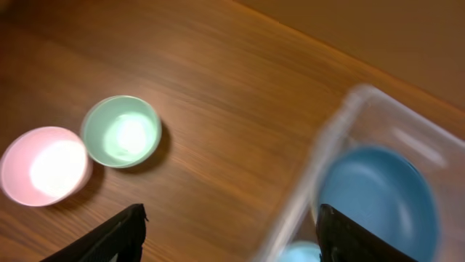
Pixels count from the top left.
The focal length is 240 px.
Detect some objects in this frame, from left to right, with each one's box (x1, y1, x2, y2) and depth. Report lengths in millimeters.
1. pink cup: [0, 127, 92, 207]; 388 mm
2. green cup: [81, 95, 162, 168]; 420 mm
3. clear plastic bin: [254, 85, 465, 262]; 480 mm
4. blue bowl: [319, 146, 440, 261]; 412 mm

